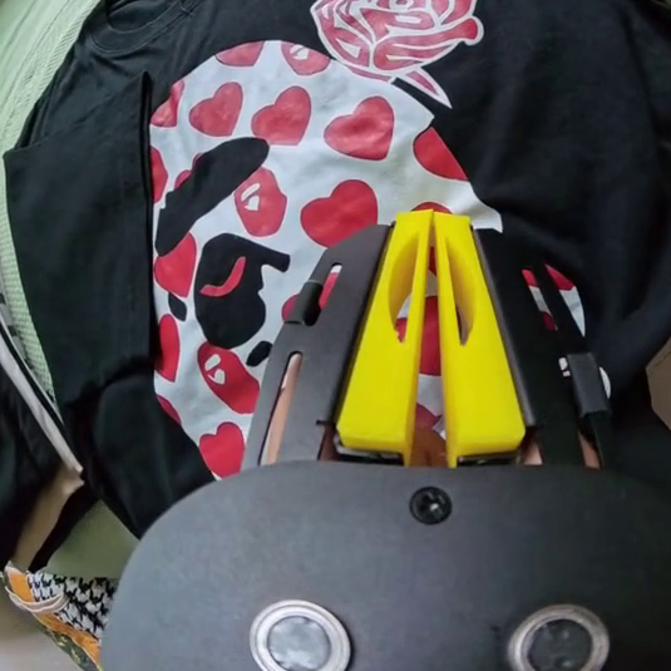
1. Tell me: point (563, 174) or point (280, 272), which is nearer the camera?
Point (563, 174).
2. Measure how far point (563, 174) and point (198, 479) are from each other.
35 centimeters.
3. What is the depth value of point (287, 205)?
22 centimeters.
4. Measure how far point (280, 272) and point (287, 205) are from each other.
4 centimeters.
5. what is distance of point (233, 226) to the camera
24 centimeters.
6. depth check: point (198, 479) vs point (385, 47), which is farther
Point (198, 479).
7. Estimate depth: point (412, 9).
18 centimeters.
